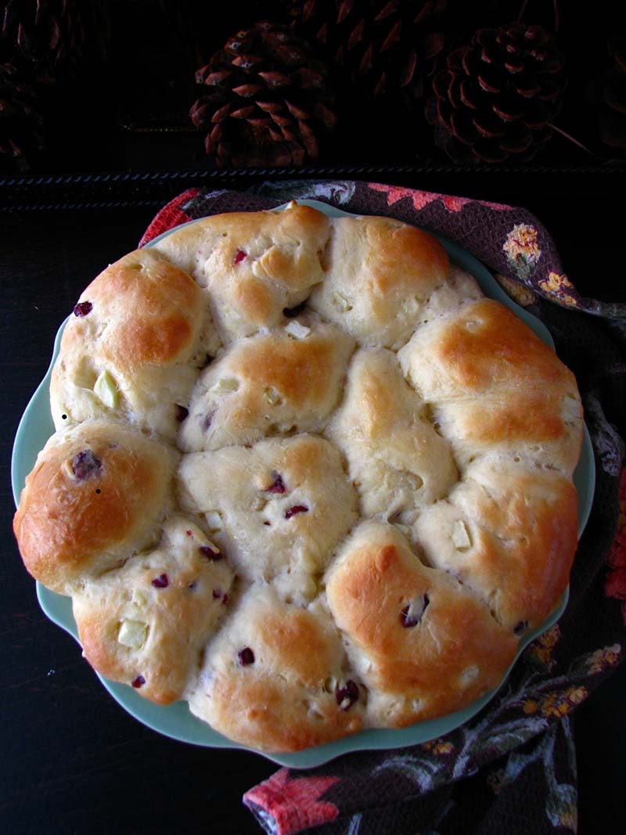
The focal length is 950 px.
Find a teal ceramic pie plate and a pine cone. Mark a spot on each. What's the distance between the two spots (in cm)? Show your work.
Teal ceramic pie plate: at (178, 714), depth ≈ 44.6 cm
Pine cone: at (263, 100), depth ≈ 49.6 cm
Gap across the image ≈ 30.7 cm
Depth gap = 49.6 - 44.6 = 5.0 cm
Straight-line distance = √(gap across the image² + depth gap²) = √(30.7² + 5.0²) = 31.1 cm
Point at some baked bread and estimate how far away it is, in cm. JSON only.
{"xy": [302, 475], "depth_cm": 44.1}
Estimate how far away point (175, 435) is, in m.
0.464
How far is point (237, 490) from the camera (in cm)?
44.0
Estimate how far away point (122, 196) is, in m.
0.551
